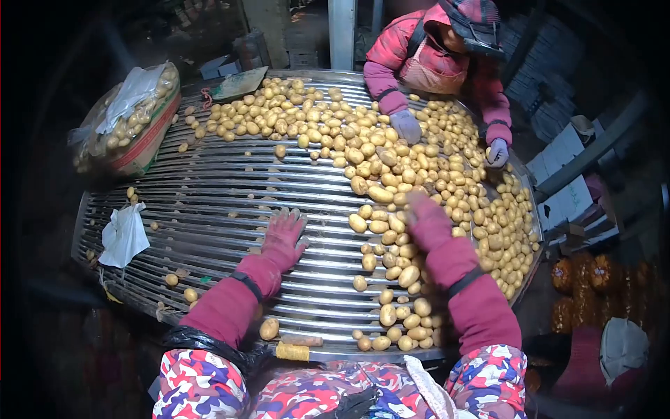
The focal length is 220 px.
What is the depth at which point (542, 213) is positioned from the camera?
108.6cm

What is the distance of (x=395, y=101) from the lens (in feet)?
1.955

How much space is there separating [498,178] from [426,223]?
51.0cm

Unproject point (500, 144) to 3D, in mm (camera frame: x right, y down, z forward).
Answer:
(473, -275, 506)

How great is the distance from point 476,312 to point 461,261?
0.100 meters

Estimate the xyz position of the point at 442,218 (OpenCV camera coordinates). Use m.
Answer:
(0.192, -0.030, 0.413)

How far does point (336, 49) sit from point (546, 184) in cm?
125.9

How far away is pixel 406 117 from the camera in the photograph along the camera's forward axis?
607 millimetres

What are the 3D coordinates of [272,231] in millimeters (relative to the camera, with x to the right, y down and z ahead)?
(-187, -3, 504)

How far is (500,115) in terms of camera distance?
52.9cm

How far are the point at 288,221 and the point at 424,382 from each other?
17.88 inches

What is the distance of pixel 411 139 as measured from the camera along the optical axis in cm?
62.8

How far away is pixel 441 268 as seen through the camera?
362 mm

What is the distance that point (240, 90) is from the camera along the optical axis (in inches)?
26.37

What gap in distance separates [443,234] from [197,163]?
78.4 centimetres

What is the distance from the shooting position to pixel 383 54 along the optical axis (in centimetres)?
52.0

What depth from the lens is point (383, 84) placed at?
0.601 metres

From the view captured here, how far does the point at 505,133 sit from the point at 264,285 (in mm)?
809
